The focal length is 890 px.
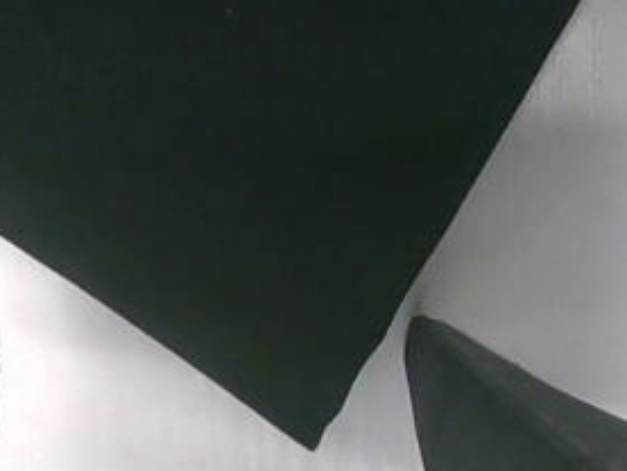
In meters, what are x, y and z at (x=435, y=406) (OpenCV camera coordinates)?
(0.018, 0.026, 0.136)

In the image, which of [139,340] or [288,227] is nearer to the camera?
[288,227]

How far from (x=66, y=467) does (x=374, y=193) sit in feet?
0.325

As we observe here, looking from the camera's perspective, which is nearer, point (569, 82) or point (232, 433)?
point (569, 82)

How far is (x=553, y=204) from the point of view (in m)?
0.143

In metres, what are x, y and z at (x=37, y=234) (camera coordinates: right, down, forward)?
(-0.056, 0.000, 0.174)

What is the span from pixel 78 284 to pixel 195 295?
1.06 inches

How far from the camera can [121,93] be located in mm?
158

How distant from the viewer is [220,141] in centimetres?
15.4

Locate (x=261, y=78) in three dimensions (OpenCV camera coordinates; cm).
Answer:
(-0.9, -2.6, 14.8)

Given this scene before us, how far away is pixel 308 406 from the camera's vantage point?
161mm

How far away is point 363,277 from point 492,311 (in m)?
0.022

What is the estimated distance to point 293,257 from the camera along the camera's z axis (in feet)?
0.510

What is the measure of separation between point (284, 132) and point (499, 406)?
0.063 metres

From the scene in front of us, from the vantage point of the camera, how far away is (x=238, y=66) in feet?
0.490

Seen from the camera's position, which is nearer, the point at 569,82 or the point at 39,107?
the point at 569,82

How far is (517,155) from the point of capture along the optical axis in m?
0.142

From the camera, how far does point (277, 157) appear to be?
0.497 feet

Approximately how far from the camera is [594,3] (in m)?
0.133

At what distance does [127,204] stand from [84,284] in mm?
21
